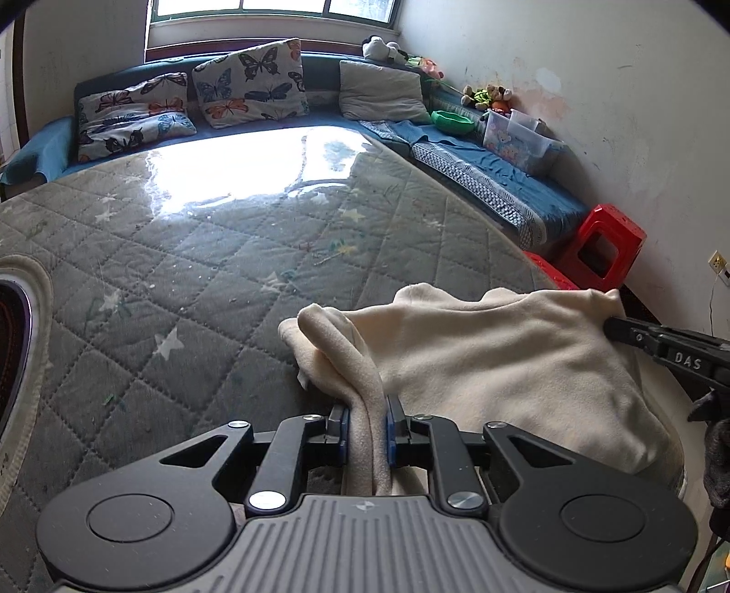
1. Find the distance between the folded cream garment near (493, 361) and the camera. Measure in cm. Answer in JSON.
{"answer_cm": 19.2}
2. Point to the quilted table, then give the depth in cm. Answer in JSON.
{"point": [192, 256], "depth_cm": 25.1}
